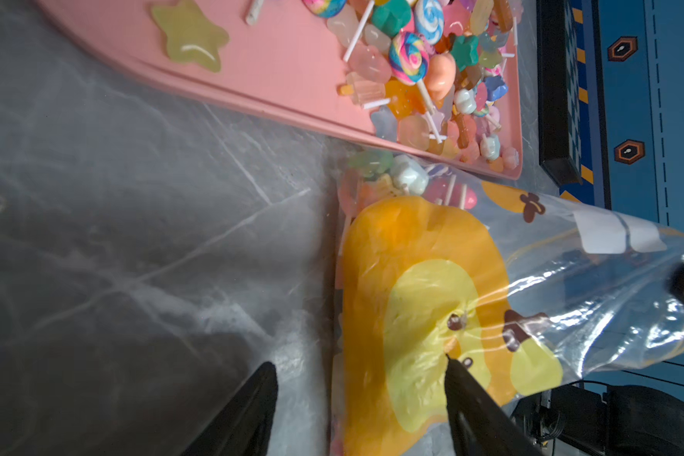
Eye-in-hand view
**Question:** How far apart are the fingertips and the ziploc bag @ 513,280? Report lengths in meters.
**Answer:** 0.079

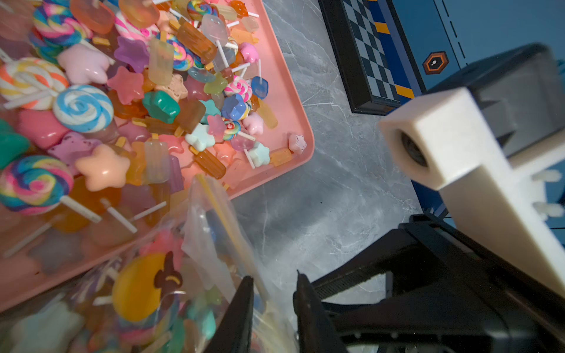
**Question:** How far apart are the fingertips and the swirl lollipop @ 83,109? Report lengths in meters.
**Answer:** 0.143

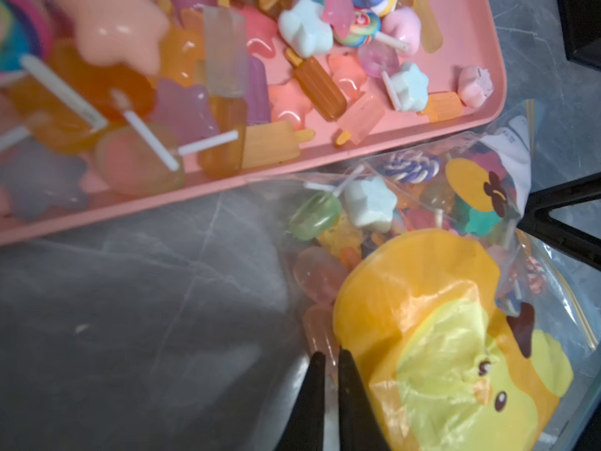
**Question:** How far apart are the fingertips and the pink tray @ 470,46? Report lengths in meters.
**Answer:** 0.205

